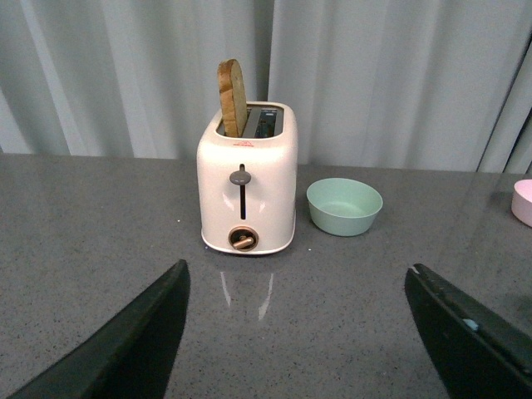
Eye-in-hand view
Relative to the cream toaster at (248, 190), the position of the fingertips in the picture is lower.
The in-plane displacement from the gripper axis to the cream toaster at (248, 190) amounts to 3 centimetres to the left and 12 centimetres down.
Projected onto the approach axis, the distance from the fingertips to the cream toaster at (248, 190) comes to 27 centimetres.
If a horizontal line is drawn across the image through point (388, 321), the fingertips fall above it.
